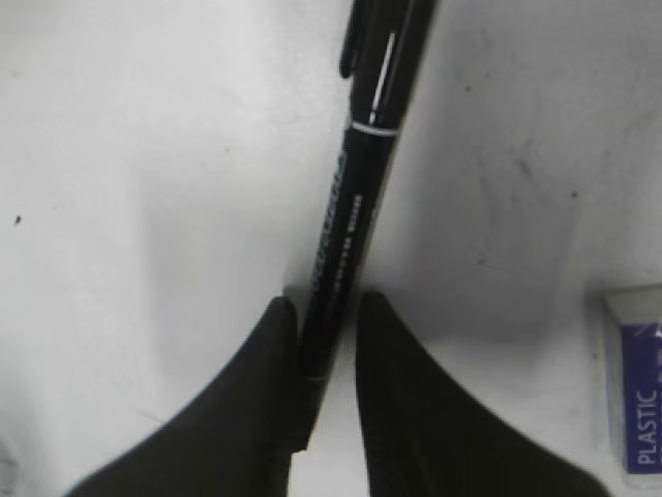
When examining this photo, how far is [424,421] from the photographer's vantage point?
0.071 meters

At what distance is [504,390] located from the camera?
12.5 cm

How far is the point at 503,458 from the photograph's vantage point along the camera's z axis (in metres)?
0.061

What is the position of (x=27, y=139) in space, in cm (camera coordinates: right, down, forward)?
(-6.7, -2.0, 11.2)

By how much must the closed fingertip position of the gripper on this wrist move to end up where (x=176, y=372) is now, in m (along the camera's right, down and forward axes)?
(-0.040, 0.013, 0.014)

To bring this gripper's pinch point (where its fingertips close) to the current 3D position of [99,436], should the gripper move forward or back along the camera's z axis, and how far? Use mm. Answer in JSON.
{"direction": "forward", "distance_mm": 29}

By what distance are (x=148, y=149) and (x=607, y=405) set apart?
0.403ft

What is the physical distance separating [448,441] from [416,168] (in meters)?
0.056

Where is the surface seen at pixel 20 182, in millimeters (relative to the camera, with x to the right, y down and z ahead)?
(-71, -11, 117)

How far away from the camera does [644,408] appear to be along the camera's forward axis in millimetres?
110

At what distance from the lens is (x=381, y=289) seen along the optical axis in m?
0.119

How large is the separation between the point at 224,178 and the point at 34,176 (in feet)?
0.146

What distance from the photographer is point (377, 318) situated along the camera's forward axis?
0.104 meters

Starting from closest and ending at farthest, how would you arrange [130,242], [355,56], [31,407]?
[355,56] < [130,242] < [31,407]

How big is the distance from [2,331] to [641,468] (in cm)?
16.3

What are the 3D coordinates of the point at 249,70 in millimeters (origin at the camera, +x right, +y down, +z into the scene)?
(-16, -31, 100)

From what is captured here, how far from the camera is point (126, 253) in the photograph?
0.399ft

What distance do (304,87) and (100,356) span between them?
0.091 metres

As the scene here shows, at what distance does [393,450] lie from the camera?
72 mm

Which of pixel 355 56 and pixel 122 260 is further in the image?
pixel 122 260

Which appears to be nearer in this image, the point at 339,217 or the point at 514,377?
the point at 339,217

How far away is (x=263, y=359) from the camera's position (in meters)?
0.088

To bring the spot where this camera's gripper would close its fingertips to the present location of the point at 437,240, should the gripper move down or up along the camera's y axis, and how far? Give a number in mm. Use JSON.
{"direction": "up", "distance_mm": 23}

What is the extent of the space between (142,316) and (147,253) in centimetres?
1.9

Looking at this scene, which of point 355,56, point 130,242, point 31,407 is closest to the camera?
point 355,56

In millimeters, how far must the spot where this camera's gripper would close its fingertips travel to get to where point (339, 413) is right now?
28

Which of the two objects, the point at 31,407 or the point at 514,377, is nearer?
the point at 514,377
